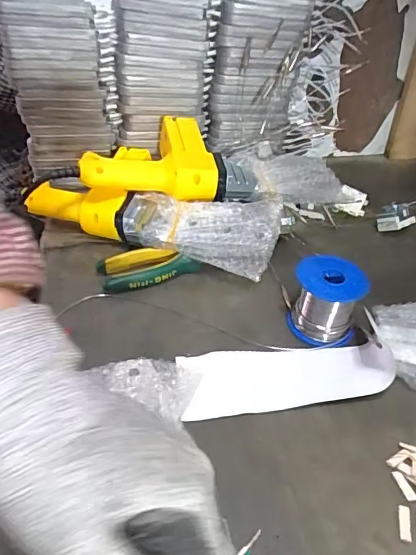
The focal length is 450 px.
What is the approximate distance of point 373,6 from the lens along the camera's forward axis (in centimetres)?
58.9

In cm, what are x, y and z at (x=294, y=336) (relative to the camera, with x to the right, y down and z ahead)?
(8.2, 5.6, 42.5)

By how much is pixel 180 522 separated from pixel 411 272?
43.5 cm

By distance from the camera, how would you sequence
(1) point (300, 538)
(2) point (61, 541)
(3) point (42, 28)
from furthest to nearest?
(3) point (42, 28)
(1) point (300, 538)
(2) point (61, 541)

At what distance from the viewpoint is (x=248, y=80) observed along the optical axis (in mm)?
563

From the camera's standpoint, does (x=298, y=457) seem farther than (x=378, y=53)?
No

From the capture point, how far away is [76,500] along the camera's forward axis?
0.513 ft

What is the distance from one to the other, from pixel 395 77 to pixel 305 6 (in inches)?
8.28

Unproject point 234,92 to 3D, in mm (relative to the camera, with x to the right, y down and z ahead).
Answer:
(34, -238, 576)

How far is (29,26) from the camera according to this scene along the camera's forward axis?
0.51 m

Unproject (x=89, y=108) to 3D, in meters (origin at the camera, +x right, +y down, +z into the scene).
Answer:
(-0.150, -0.214, 0.563)

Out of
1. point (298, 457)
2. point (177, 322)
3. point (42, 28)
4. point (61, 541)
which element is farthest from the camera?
point (42, 28)

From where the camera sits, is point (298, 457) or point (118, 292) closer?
point (298, 457)

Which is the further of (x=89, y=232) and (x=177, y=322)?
(x=89, y=232)

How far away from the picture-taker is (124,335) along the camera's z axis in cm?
41.3

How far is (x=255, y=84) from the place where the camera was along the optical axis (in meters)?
0.57

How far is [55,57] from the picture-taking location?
528mm

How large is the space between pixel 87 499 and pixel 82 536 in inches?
0.45

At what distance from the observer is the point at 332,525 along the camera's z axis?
0.29 metres

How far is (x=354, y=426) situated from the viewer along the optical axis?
0.35 metres

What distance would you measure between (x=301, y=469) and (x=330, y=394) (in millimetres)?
69

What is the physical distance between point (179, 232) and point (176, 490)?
0.34 m

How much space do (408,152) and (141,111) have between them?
436mm
